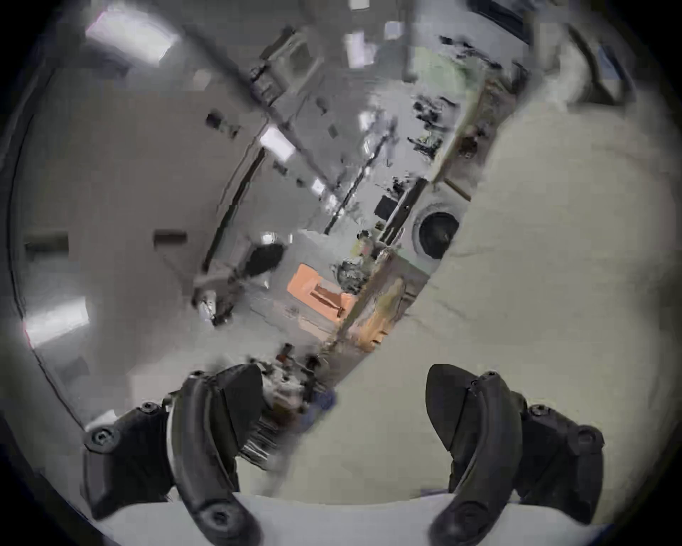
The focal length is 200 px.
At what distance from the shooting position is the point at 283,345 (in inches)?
219.22

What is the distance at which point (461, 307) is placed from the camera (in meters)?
0.516

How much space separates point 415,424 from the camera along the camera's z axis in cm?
36.1

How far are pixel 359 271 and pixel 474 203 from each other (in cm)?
105.6

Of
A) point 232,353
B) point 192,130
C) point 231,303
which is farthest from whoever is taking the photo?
point 231,303

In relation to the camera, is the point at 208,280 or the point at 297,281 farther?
the point at 297,281

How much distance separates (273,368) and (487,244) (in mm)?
3890

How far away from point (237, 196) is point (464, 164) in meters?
5.082

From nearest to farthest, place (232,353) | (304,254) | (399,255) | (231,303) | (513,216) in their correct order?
(513,216) → (399,255) → (232,353) → (231,303) → (304,254)

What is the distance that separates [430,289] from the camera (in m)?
0.808

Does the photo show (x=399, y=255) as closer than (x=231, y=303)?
Yes

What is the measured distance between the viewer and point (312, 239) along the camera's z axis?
6648 mm

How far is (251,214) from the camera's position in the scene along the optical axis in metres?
6.984

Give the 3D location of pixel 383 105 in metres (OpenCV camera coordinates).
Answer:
(1.386, -5.581, 5.117)

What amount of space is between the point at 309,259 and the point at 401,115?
19.098ft

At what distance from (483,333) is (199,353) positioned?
5528 mm

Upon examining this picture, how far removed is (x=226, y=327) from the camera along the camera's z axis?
5.241 meters

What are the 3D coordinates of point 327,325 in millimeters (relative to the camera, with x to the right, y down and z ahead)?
(-464, 1755, 6742)

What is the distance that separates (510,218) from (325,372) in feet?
16.671

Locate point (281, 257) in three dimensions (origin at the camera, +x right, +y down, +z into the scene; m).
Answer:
(-2.035, -0.549, 6.729)

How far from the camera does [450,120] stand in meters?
2.949

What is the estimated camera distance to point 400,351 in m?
0.705

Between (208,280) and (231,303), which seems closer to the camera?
(208,280)
